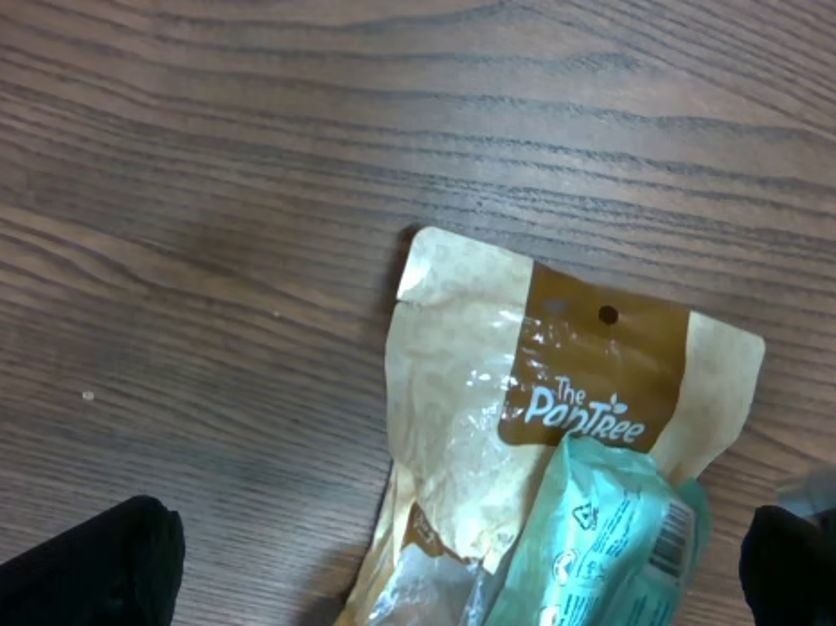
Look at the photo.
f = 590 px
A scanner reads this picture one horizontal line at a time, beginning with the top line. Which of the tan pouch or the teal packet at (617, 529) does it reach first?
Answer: The tan pouch
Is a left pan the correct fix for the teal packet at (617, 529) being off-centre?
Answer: No
